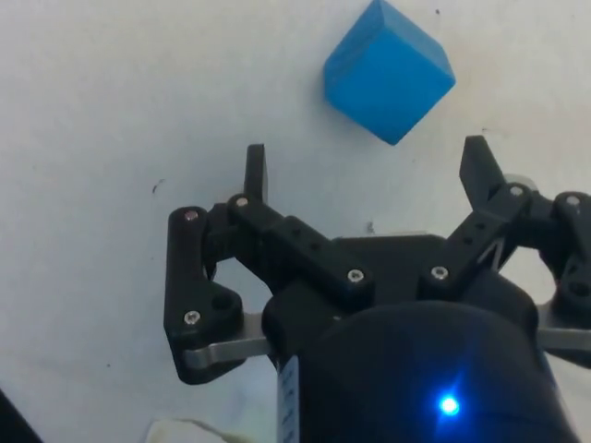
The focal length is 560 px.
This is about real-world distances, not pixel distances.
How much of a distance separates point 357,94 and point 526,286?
0.245 meters

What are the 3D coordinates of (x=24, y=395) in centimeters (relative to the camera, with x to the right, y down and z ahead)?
(-26.6, 16.0, 55.3)

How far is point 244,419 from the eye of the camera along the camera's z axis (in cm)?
57.2

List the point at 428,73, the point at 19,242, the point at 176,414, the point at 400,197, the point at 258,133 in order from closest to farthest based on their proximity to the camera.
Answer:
1. the point at 428,73
2. the point at 258,133
3. the point at 400,197
4. the point at 19,242
5. the point at 176,414

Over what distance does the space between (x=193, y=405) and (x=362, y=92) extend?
0.386m

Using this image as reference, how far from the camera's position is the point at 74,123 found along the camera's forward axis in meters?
0.367

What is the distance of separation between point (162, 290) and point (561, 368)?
1.186 feet

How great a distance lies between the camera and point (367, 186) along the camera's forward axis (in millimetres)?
393

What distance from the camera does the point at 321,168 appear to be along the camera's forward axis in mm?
384

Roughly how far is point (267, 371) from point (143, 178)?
228 mm

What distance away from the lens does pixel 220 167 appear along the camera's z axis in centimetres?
38.6

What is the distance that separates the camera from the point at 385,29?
0.274 metres

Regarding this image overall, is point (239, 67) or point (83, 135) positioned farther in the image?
point (83, 135)

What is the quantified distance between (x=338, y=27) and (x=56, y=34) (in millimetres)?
165

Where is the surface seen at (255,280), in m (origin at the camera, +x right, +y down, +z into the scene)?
(-0.034, 0.039, 0.450)

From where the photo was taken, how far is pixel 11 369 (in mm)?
529

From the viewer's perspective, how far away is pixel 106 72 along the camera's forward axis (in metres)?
0.345

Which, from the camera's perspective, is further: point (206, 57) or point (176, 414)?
point (176, 414)

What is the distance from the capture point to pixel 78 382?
1.767ft

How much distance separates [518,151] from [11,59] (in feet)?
1.062

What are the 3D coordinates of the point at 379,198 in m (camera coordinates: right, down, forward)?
(0.058, -0.023, 0.398)

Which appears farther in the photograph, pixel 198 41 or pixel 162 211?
pixel 162 211

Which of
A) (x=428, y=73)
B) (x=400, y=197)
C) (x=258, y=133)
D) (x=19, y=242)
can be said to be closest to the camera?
(x=428, y=73)
